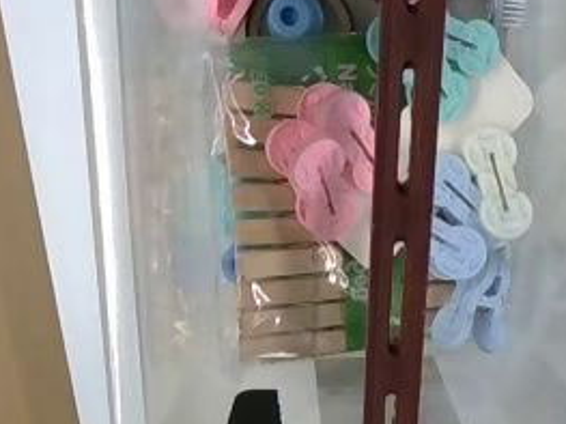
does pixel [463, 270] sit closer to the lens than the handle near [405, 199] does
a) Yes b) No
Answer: b
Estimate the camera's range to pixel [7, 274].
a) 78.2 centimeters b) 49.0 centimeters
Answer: b
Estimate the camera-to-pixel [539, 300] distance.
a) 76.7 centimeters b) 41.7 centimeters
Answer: b
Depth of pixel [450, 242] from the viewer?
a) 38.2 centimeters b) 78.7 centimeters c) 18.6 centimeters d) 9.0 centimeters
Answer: a
